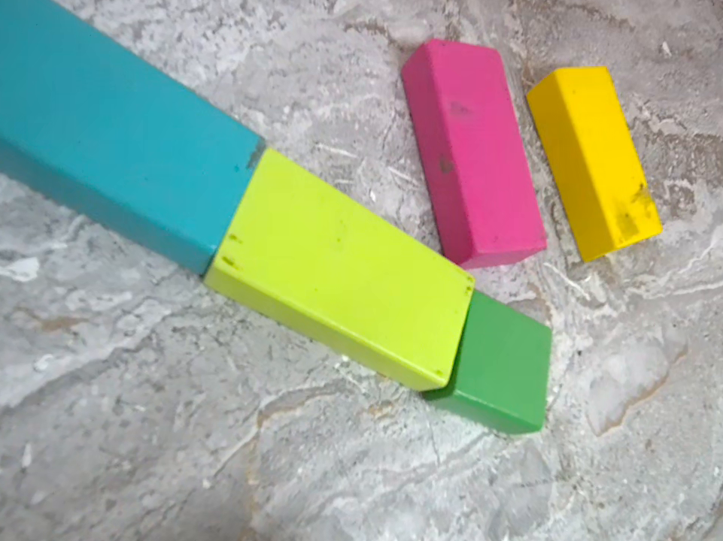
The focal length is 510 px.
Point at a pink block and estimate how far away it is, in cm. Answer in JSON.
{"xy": [455, 83], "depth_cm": 14.3}
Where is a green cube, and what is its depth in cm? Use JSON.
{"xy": [496, 390], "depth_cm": 12.9}
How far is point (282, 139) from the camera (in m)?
0.127
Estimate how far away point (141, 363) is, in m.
0.103
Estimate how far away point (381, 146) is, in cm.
14.3
